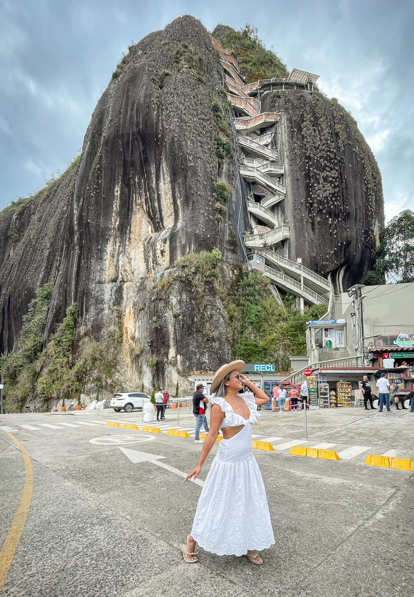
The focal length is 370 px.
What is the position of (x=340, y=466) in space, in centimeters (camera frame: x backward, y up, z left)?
(-685, -309, -245)

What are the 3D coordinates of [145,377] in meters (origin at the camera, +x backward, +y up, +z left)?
(-29.17, -6.16, 4.81)

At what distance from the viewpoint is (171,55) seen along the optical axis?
3859 cm

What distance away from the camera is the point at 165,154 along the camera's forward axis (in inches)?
1379

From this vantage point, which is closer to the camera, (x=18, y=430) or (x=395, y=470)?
(x=395, y=470)

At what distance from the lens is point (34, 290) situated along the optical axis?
5181 cm

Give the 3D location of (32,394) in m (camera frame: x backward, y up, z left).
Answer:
(-36.75, -9.46, 17.20)

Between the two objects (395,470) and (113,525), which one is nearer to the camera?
(113,525)

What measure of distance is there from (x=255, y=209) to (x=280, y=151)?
330 inches

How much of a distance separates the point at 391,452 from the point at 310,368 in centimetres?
1630

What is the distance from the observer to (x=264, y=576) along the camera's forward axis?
2.89 meters

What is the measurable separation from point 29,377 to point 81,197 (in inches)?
756

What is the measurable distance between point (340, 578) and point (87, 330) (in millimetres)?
33306

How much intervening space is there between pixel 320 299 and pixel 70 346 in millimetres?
23599

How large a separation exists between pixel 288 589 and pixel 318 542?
93cm

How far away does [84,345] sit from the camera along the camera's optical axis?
33531mm

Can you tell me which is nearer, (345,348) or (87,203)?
(345,348)

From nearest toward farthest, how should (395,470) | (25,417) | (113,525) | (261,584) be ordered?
(261,584) → (113,525) → (395,470) → (25,417)

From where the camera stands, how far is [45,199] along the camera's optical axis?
60.8 metres

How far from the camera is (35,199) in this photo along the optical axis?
6481cm

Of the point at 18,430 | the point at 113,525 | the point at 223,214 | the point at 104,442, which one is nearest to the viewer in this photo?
the point at 113,525

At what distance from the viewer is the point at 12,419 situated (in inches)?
804

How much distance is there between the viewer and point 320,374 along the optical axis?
22344 millimetres
